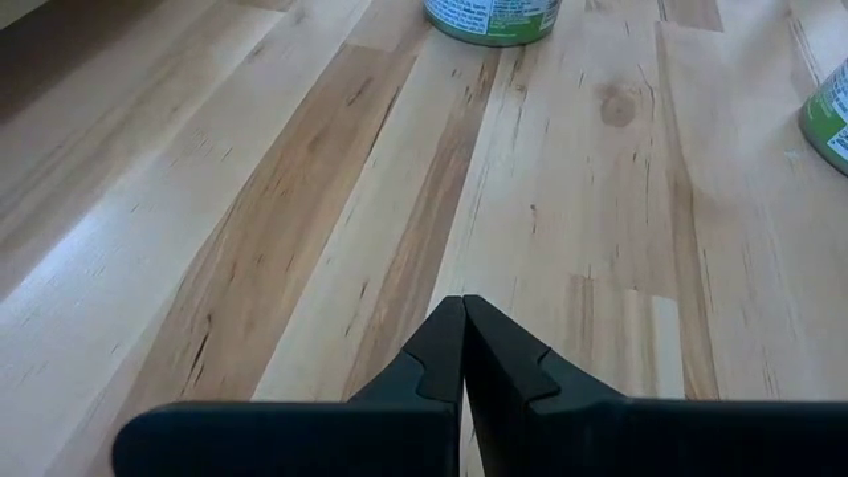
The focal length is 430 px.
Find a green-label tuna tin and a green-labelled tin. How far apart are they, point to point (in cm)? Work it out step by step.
Green-label tuna tin: pixel (486, 21), depth ~ 23.2 cm
Green-labelled tin: pixel (823, 119), depth ~ 20.2 cm
Difference in the image plane ~ 16.8 cm
Depth difference = 23.2 - 20.2 = 3.0 cm
Distance = sqrt(difference in the image plane**2 + depth difference**2) = sqrt(16.8**2 + 3.0**2) = 17.1 cm
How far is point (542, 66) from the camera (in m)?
0.236
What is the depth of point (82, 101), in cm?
20.2
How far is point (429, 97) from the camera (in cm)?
21.6
